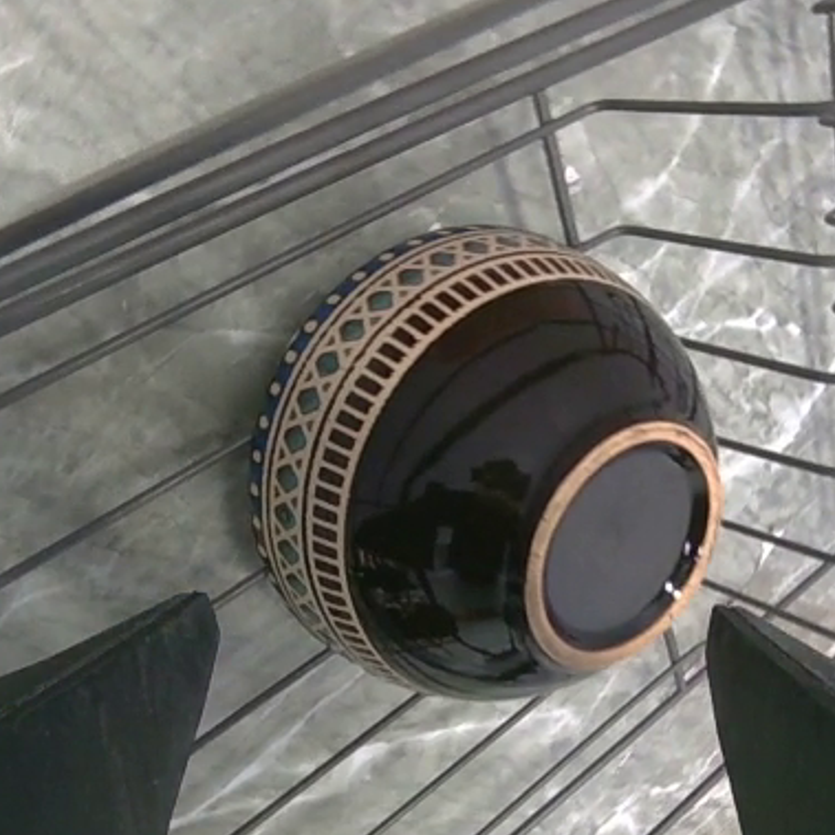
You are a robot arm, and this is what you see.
Relative to the gripper, how far over to the left or right is the dark bowl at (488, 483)? A rough figure will do. Tell me briefly.
Looks like 5mm to the right.
How far forward of the tool tip is the dish rack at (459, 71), along the tool axis? A rough figure will do. Tell me briefly.
The dish rack: 136mm.
Forward distance along the gripper's pointing direction, fingertips to the dark bowl? A rough figure will do. Tell me briefly.
24mm or so.
gripper axis vs the dish rack: inside 10mm? (Y/N)
N
